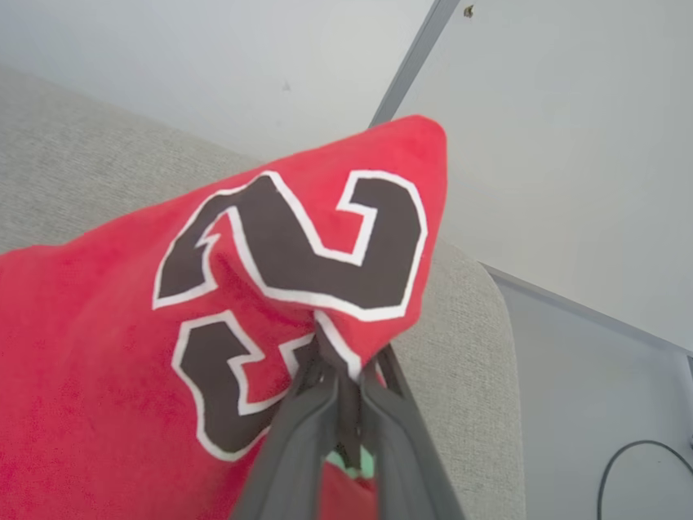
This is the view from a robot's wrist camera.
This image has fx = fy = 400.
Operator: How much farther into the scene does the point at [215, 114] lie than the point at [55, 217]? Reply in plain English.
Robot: by 263 mm
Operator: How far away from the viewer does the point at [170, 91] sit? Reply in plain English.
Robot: I'd say 470 mm.
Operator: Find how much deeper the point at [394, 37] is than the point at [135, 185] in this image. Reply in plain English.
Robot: Looks like 136 mm.
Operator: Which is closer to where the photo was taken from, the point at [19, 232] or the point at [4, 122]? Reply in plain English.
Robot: The point at [19, 232], it seems.
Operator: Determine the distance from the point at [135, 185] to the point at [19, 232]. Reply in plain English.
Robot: It comes to 71 mm.
